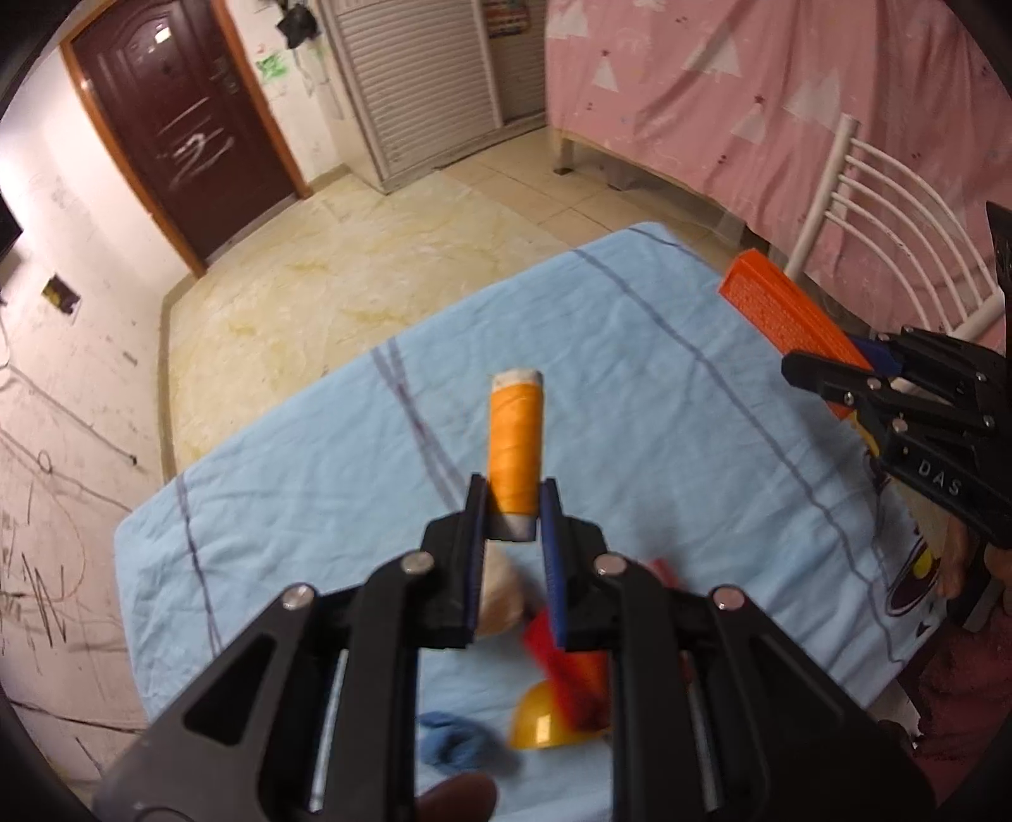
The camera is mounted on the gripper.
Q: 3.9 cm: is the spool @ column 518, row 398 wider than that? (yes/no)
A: No.
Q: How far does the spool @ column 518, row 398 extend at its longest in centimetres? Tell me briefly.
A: Measured along its longest side, the spool @ column 518, row 398 is about 5.5 cm.
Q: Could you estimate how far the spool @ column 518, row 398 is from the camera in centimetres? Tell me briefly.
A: From where the picture was taken, the spool @ column 518, row 398 is about 12.5 cm away.
